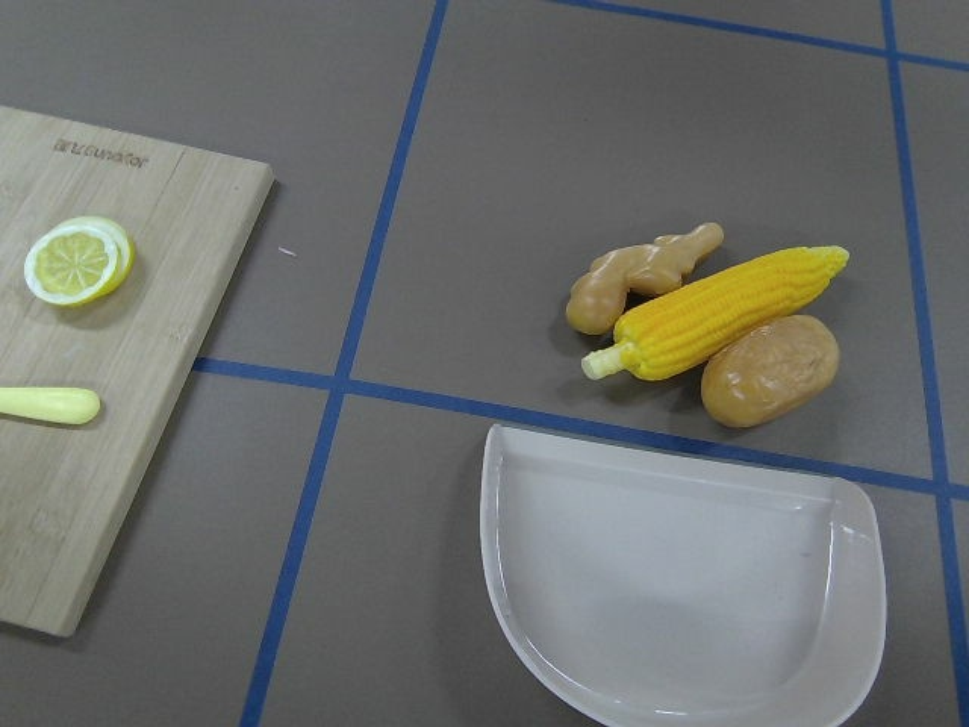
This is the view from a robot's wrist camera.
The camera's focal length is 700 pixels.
Q1. Does the potato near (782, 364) measure narrower than 2.5 inches? Answer in JSON.
A1. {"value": true}

Q2. Is the 1.2 inches finger gap wide enough to fit the corn cob? Answer in JSON.
A2. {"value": false}

